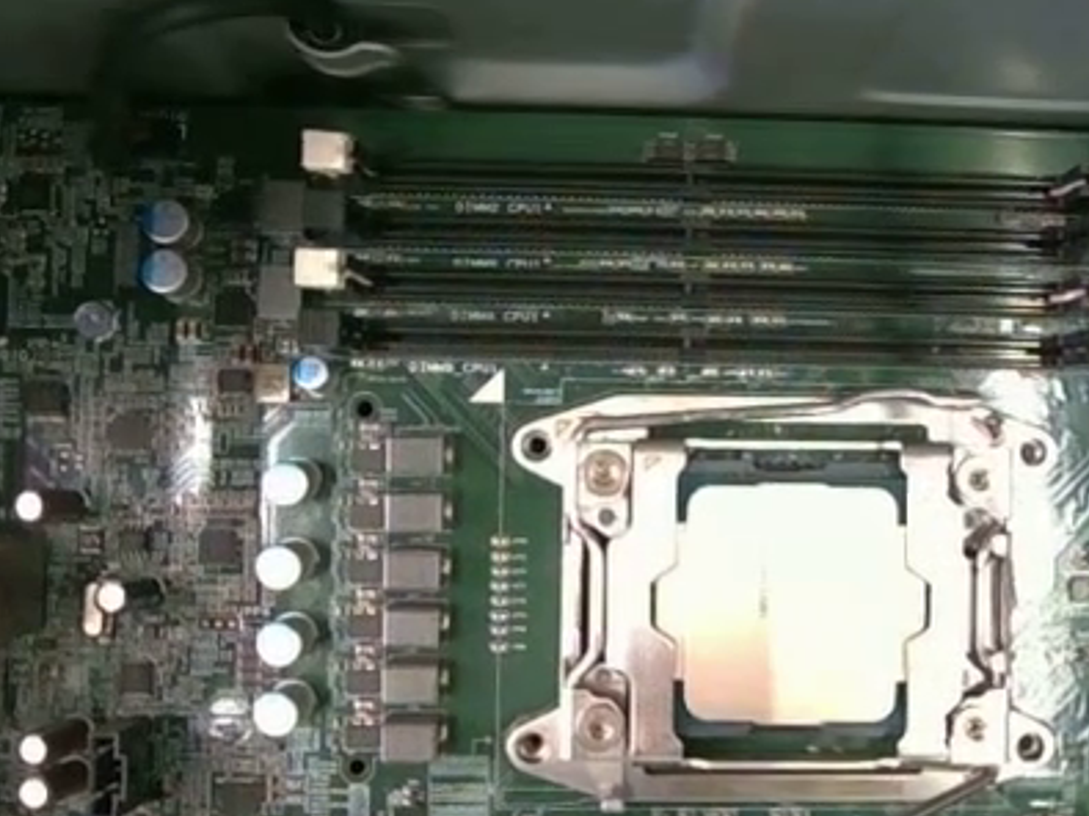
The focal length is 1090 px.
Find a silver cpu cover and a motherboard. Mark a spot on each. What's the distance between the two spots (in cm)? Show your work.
Silver cpu cover: pixel (784, 563), depth ≈ 19.7 cm
Motherboard: pixel (522, 500), depth ≈ 20.3 cm
Difference across the image ≈ 4.9 cm
Depth difference = 20.3 − 19.7 = 0.6 cm
Distance = √(difference across the image² + depth difference²) = √(4.9² + 0.6²) = 4.9 cm
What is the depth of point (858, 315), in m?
0.21
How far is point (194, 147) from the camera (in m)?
0.20
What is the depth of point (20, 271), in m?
0.20
